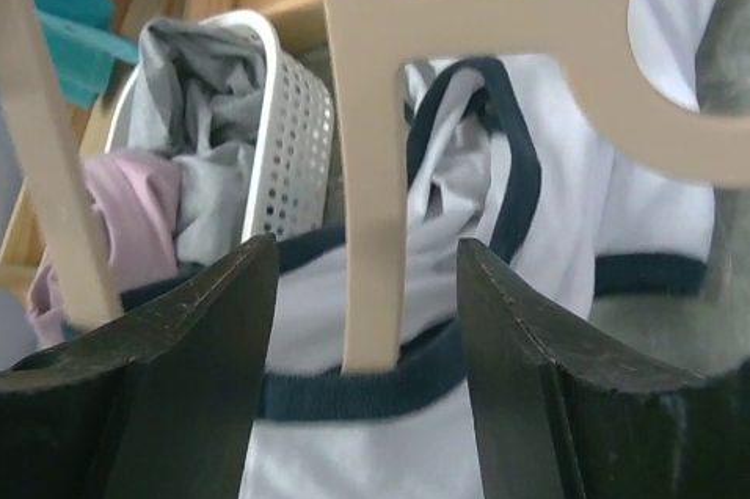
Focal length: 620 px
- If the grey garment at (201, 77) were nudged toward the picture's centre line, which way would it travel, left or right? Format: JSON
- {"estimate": "right"}
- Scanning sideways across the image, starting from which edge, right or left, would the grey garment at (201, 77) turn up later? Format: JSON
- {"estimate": "right"}
